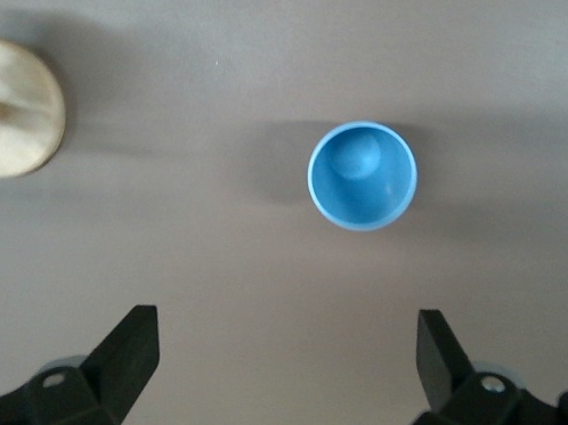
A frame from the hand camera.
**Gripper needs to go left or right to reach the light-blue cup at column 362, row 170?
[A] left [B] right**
B

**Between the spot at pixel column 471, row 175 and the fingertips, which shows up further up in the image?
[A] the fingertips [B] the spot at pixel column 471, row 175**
B

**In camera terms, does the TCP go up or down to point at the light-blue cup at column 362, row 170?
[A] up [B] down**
A

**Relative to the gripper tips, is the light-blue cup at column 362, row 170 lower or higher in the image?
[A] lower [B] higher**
B

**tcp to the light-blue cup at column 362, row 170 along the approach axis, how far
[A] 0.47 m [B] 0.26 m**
B

